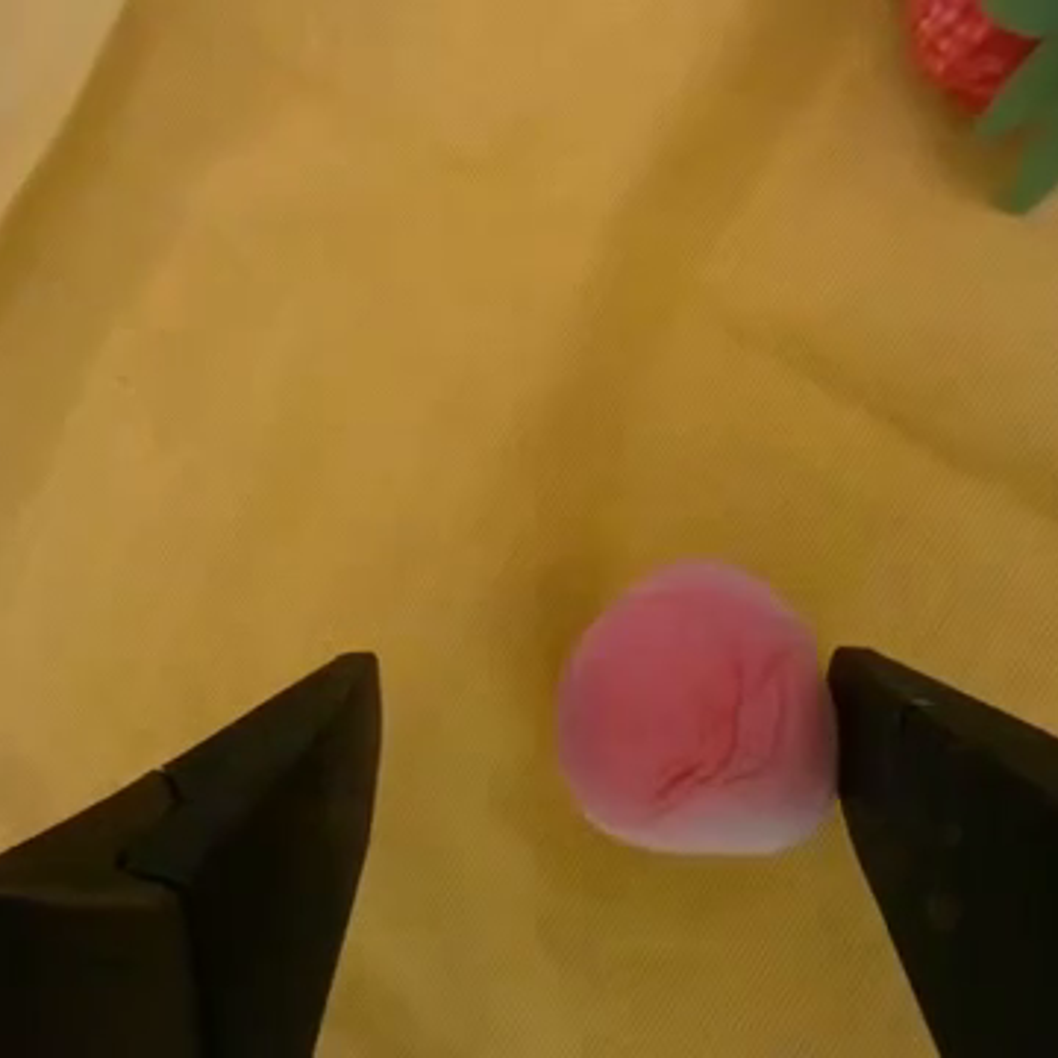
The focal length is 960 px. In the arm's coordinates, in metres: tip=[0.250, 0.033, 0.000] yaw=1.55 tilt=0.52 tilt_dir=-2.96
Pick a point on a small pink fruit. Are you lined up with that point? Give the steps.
Small pink fruit: pixel (697, 709)
Going straight down, the gripper lands at: (584, 704)
Error right in the image ≈ 0.012 m
Error up in the image ≈ -0.001 m
Image right, in the arm's axes = (cos(yaw), sin(yaw)) = (cos(1.55), sin(1.55)) = (0.021, 1.000)
Image up, in the arm's axes = (-sin(yaw), cos(yaw)) = (-1.000, 0.021)
Move = error right * image right + error up * image up = 0.012 * (0.021, 1.000) + (-0.001) * (-1.000, 0.021) = (0.001, 0.012) m
New position = tip + move = (0.250, 0.033) + (0.001, 0.012) = (0.251, 0.045) m
Length of the move = sqrt(0.001^2 + 0.012^2) = 0.012 m
Lined up (within 0.02 m)? 0.012 < 0.02, so yes
